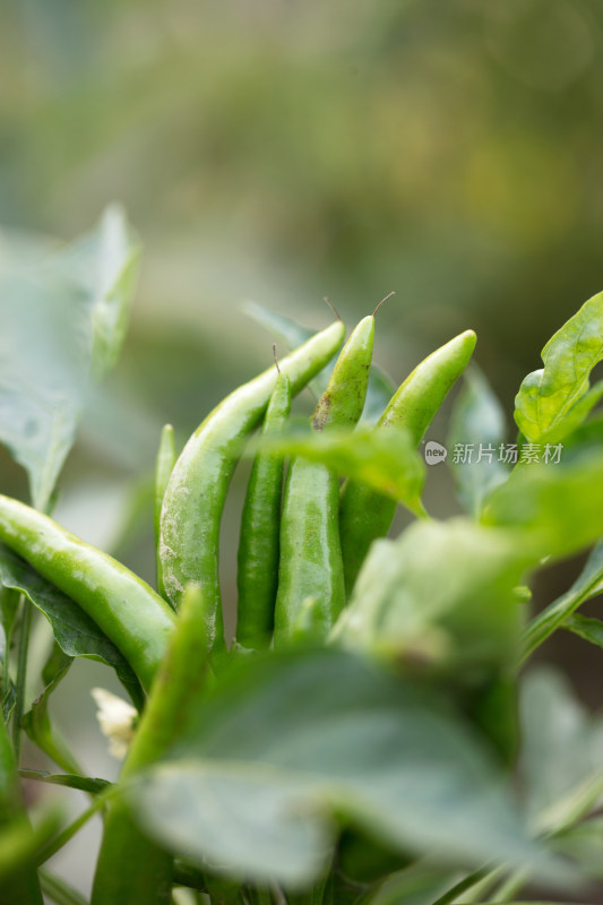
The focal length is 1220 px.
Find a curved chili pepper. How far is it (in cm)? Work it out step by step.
Location: (216, 475)
Edges: (166, 591), (332, 324)
Size in pixels = √((332 - 166)² + (591 - 324)²) = 314 px
Real size ≈ 7.9 cm
Distance from the camera = focal length · real size / size in pixels = 1220 · 7.9 / 314 = 30.7 cm
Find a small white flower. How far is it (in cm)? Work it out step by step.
Location: (115, 721)
Edges: (103, 688), (125, 756)
Size in pixels = √((125 - 103)² + (756 - 688)²) = 71 px
Real size ≈ 2.1 cm
Distance from the camera = focal length · real size / size in pixels = 1220 · 2.1 / 71 = 36.1 cm
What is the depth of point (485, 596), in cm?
23.0
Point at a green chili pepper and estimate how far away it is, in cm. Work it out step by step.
Location: (319, 506)
Edges: (290, 641), (364, 318)
Size in pixels = √((364 - 290)² + (641 - 318)²) = 331 px
Real size ≈ 8.1 cm
Distance from the camera = focal length · real size / size in pixels = 1220 · 8.1 / 331 = 29.9 cm
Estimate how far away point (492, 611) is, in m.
0.232
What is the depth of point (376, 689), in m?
0.229
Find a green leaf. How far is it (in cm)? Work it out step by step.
Location: (324, 769)
Edges: (130, 786), (500, 779)
Size in pixels = √((500 - 130)² + (786 - 779)²) = 370 px
Real size ≈ 6.9 cm
Distance from the camera = focal length · real size / size in pixels = 1220 · 6.9 / 370 = 22.8 cm
